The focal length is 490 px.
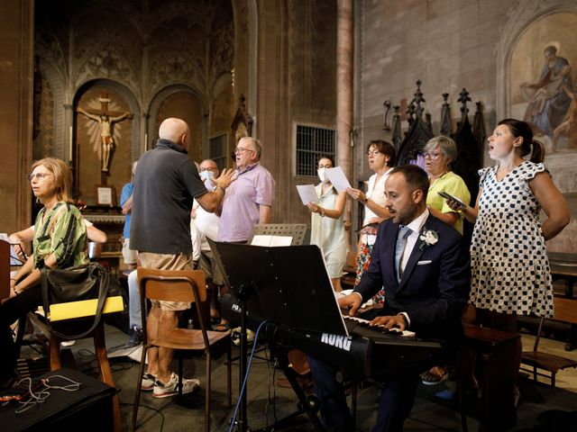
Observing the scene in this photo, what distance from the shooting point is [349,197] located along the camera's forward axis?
30.5 feet

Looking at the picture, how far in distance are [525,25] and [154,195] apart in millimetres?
6141

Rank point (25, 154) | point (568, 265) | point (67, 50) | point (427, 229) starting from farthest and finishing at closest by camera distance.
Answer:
point (67, 50) → point (25, 154) → point (568, 265) → point (427, 229)

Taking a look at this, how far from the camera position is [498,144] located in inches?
121

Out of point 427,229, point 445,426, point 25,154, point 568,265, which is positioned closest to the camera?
point 427,229

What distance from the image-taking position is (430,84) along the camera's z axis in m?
8.34

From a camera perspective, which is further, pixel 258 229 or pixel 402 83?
pixel 402 83

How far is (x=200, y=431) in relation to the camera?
2.85 m

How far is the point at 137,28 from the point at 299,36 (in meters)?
6.04

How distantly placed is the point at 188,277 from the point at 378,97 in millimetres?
7443

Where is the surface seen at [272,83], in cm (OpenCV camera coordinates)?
(-29, -246, 917)

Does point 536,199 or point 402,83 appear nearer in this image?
point 536,199

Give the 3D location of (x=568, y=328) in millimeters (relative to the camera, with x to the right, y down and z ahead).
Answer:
(3031, 1215, 5359)

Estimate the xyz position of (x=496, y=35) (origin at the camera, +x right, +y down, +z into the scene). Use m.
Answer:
(3.09, -2.68, 7.35)

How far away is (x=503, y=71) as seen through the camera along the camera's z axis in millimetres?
7195

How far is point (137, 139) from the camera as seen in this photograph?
43.3 ft

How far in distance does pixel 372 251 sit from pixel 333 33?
8.06m

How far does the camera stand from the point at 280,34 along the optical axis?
9227 mm

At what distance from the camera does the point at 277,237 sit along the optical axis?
3355 mm

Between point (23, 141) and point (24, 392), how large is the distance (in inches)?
229

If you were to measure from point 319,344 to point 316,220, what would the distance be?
3006mm

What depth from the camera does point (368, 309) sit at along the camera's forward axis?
2.86 meters

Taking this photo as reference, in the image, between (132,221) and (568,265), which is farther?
(568,265)
